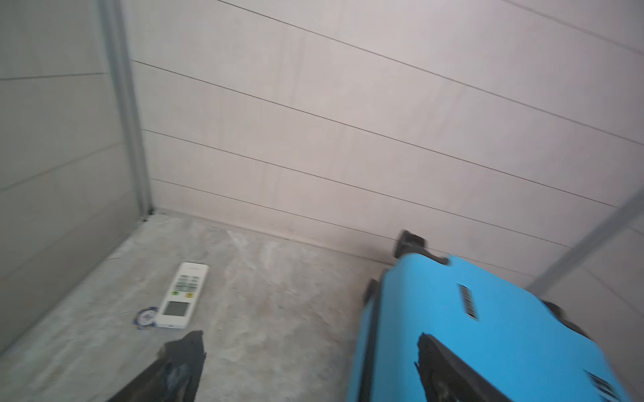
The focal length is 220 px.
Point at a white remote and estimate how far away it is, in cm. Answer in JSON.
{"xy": [173, 316], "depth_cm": 41.3}
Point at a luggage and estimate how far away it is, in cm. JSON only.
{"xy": [459, 337], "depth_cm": 27.9}
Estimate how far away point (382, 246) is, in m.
0.70
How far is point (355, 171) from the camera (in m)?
0.58
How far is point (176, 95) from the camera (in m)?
0.51
